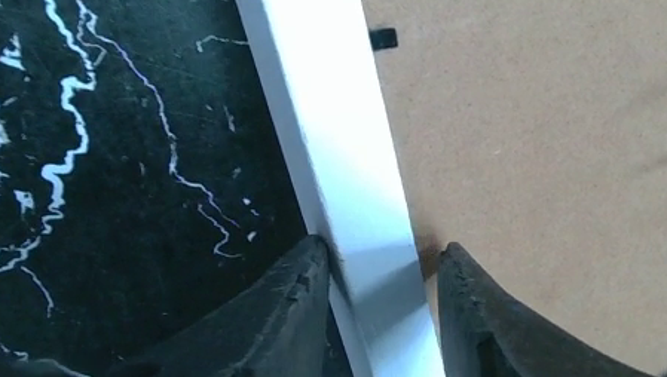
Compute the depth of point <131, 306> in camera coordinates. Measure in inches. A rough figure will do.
It's about 6 in away.

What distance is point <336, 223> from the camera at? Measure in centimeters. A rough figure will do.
Point <336, 223> sits about 14 cm away.

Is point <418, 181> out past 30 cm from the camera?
No

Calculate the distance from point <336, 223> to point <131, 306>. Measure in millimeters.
Just about 53 mm.

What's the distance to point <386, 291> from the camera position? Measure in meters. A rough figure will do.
Somewhere near 0.15 m.

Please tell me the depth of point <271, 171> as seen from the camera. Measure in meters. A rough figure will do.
Close to 0.15 m.

